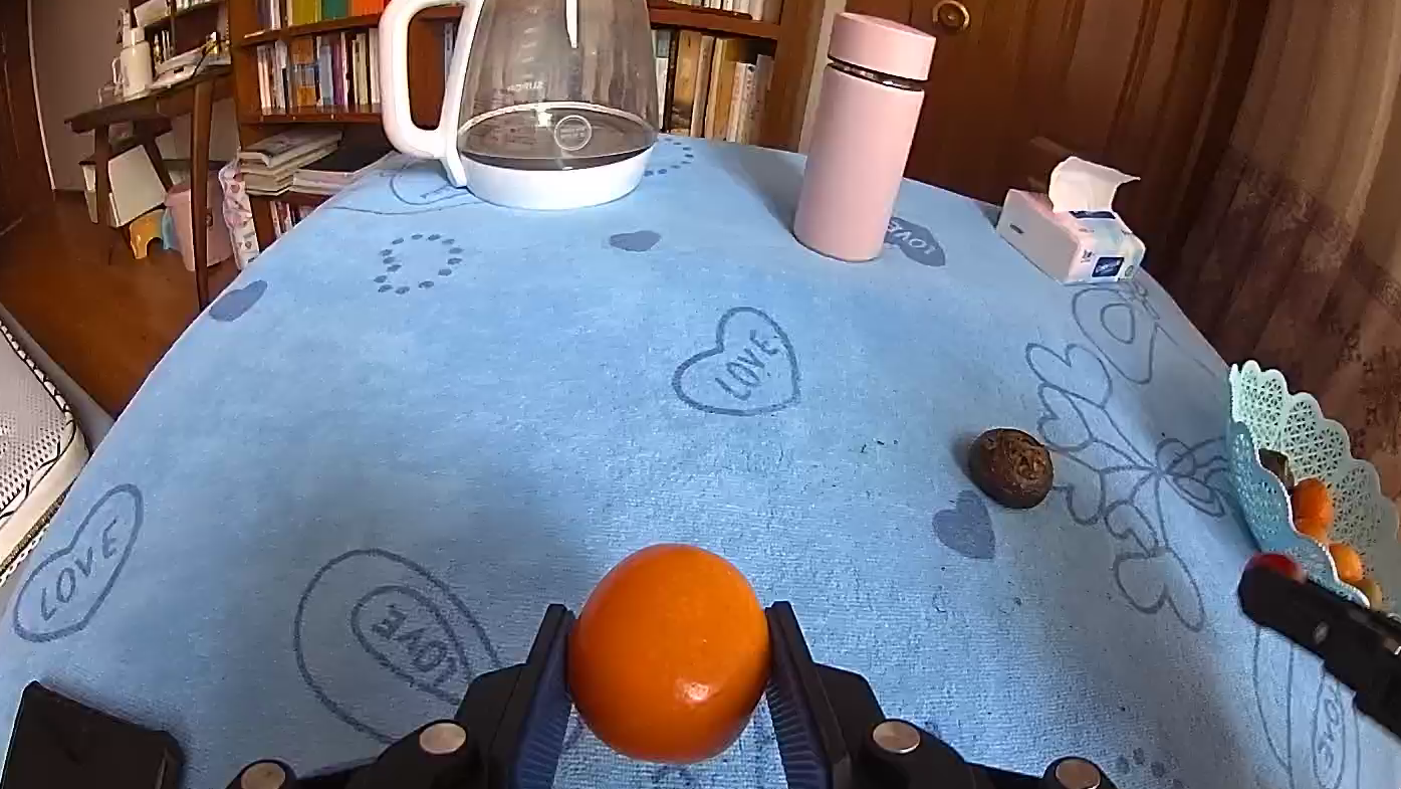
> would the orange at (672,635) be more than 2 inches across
nope
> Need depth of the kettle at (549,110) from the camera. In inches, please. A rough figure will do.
14 inches
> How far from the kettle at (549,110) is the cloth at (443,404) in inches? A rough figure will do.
9 inches
